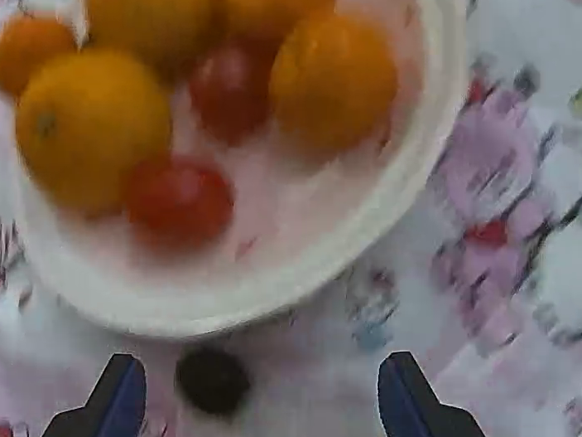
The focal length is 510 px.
the dark grape est. width:
26 mm
